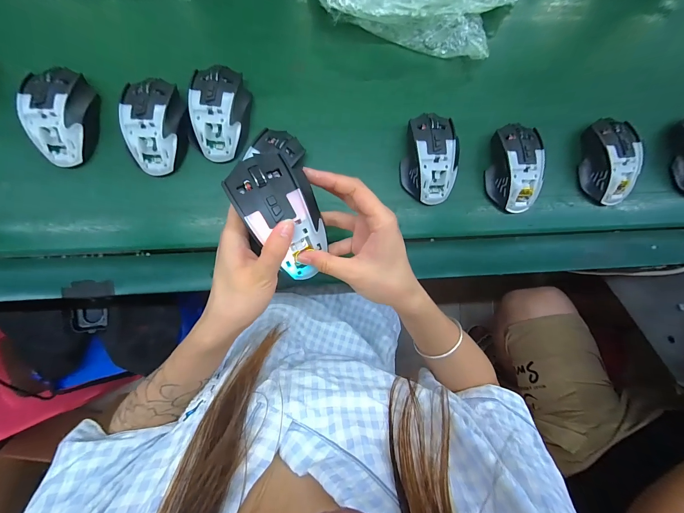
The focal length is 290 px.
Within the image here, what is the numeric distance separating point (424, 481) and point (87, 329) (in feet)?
1.94

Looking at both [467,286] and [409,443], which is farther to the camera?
[467,286]

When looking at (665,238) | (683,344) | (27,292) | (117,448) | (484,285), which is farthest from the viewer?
(484,285)

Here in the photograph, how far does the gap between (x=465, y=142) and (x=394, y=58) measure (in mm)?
163

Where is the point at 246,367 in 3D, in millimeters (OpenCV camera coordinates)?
(-92, 107, 281)

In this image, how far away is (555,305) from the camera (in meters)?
0.62

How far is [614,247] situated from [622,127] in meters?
0.17

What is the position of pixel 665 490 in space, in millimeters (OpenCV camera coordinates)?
(476, 345, 431)

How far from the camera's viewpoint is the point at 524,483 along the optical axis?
0.21 meters

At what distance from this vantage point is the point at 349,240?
0.953ft

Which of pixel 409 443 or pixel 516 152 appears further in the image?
pixel 516 152

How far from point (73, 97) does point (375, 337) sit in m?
0.51

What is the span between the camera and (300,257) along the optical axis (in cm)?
25.9

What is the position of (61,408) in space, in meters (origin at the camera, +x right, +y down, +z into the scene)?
(-0.786, 0.425, 0.821)

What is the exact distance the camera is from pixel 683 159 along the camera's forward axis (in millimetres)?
419

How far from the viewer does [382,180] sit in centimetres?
40.3

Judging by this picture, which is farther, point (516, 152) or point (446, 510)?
point (516, 152)

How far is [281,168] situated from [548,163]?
1.397 ft

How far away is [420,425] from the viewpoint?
24.0 centimetres

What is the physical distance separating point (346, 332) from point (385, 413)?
182 mm

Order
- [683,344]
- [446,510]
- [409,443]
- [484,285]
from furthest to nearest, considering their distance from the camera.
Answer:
[484,285], [683,344], [409,443], [446,510]

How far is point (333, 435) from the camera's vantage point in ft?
0.78

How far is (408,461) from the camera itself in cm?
21.1
